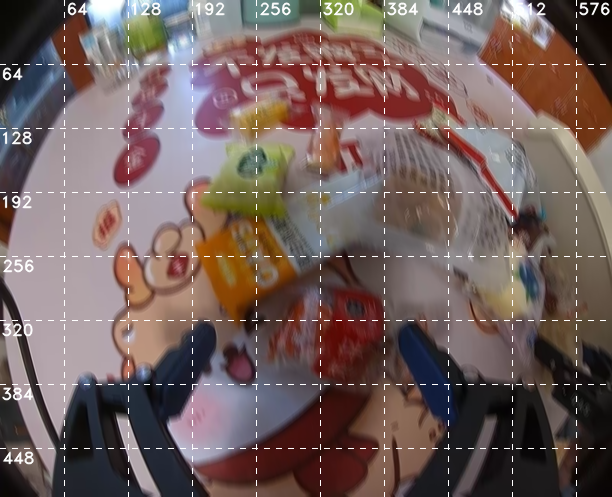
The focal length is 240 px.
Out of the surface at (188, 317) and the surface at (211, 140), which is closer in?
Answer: surface at (188, 317)
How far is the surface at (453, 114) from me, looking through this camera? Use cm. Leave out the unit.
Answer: 20.8
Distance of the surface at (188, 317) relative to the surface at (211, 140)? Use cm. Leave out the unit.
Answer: 14.0
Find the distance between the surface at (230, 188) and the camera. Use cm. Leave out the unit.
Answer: 11.9
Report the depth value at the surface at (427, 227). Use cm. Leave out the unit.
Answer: 8.8
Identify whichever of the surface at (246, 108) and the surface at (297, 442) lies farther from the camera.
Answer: surface at (246, 108)
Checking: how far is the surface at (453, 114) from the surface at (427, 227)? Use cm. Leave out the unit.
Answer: 24.6
